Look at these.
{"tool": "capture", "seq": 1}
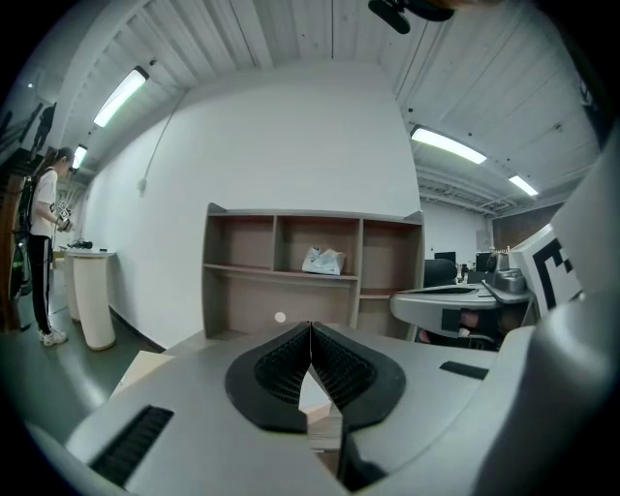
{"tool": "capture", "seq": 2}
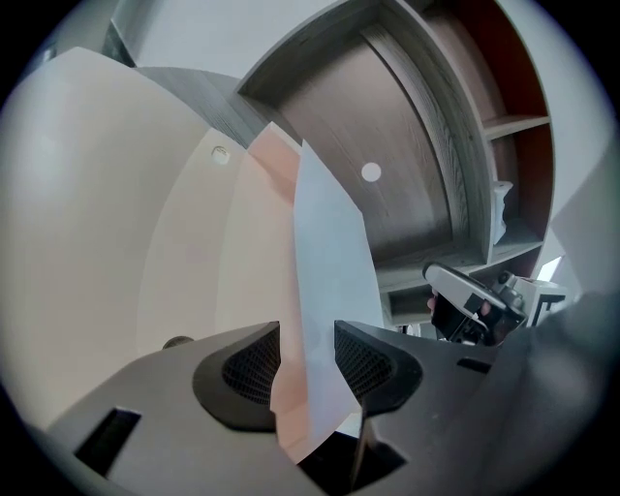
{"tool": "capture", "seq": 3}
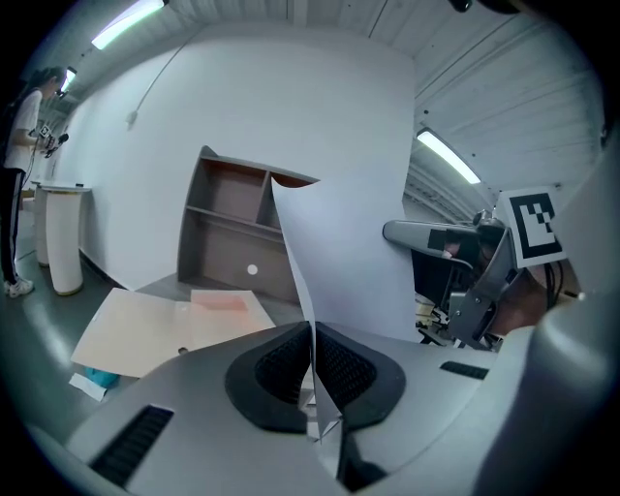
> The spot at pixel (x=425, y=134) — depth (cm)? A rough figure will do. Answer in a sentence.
The depth of the spot at pixel (x=425, y=134) is 102 centimeters.
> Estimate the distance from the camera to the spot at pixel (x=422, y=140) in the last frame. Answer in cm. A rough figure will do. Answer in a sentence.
The depth of the spot at pixel (x=422, y=140) in the last frame is 112 centimeters.
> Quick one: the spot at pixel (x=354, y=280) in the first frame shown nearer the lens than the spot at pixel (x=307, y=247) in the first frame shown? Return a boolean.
true
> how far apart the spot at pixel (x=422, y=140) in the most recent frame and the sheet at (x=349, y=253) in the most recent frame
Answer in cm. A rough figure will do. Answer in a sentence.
Taking depth into account, the spot at pixel (x=422, y=140) in the most recent frame and the sheet at (x=349, y=253) in the most recent frame are 192 centimeters apart.
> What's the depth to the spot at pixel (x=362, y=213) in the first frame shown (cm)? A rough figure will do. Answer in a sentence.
The range from the camera to the spot at pixel (x=362, y=213) in the first frame shown is 61 centimeters.
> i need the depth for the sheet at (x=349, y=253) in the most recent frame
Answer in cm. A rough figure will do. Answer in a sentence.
The scene depth at the sheet at (x=349, y=253) in the most recent frame is 17 centimeters.
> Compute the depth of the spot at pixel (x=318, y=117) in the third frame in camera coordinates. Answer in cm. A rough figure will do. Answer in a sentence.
Looking through the camera, the spot at pixel (x=318, y=117) in the third frame is about 59 centimeters away.
